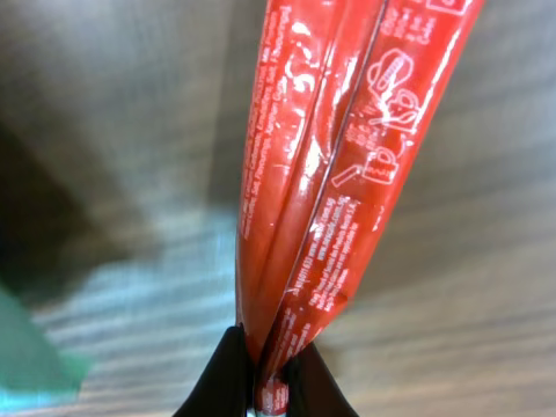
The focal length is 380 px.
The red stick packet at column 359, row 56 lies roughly 7.0 cm from the fingertips.
